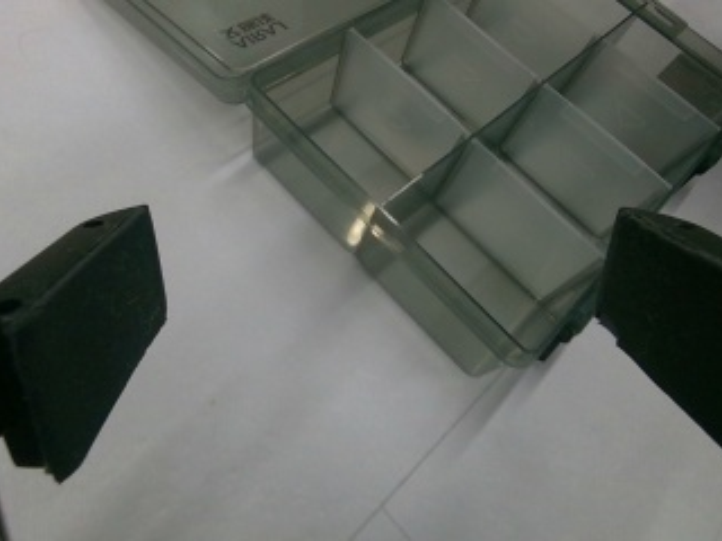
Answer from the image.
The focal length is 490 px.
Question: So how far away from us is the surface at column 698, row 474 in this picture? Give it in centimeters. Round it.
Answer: 19 centimeters

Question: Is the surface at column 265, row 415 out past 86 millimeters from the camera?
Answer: yes

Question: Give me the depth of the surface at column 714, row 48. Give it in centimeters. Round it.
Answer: 24 centimeters

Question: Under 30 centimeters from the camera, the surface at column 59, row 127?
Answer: yes

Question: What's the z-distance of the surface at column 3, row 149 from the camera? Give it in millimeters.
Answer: 179 millimeters

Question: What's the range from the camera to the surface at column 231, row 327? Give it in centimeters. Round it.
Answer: 17 centimeters

